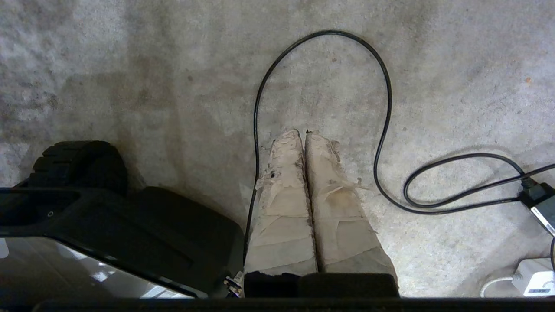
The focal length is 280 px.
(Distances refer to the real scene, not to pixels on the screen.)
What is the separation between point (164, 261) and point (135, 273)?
0.108 feet

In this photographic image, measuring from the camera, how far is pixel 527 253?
1.822 ft

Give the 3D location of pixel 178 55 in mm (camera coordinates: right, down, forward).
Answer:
(-146, -150, 406)

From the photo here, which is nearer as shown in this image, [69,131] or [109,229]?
[109,229]

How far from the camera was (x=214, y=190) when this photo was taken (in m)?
0.505

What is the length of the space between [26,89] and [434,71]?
2.051 feet

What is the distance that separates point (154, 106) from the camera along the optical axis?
17.36 inches

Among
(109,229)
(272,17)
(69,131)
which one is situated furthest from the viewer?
(69,131)

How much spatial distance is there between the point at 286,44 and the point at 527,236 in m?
0.583

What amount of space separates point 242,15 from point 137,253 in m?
0.322

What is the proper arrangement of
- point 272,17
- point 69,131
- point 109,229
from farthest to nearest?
point 69,131, point 272,17, point 109,229

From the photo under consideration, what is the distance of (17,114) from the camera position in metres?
0.456

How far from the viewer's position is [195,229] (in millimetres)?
429

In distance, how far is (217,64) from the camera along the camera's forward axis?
16.10 inches

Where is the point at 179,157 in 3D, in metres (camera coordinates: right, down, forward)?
(-0.170, -0.002, 0.478)

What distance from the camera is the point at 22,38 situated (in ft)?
1.322

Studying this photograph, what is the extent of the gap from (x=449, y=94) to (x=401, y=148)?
0.104m

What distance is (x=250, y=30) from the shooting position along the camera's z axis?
0.387 metres

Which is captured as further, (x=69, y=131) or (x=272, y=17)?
(x=69, y=131)

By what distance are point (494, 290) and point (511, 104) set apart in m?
0.432

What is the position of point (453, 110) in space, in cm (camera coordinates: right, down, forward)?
(26.6, -7.3, 42.2)

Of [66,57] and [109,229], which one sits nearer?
[109,229]

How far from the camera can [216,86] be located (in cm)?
42.3
